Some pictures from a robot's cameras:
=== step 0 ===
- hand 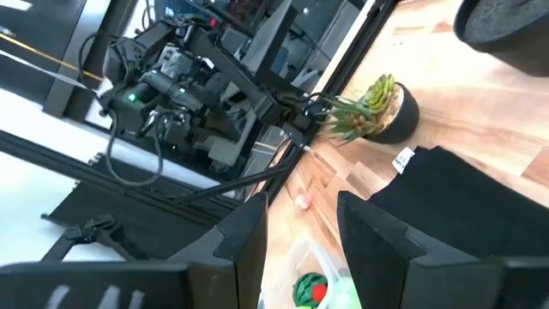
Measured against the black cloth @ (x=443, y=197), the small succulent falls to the left in the image.
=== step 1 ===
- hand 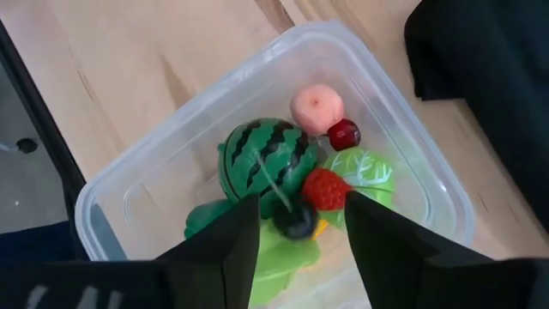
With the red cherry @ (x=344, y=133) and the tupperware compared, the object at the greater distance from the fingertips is the tupperware.
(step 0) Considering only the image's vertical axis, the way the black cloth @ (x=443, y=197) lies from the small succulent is down.
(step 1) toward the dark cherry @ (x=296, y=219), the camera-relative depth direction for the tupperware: closer
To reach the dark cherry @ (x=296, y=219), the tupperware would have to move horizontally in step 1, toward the right.
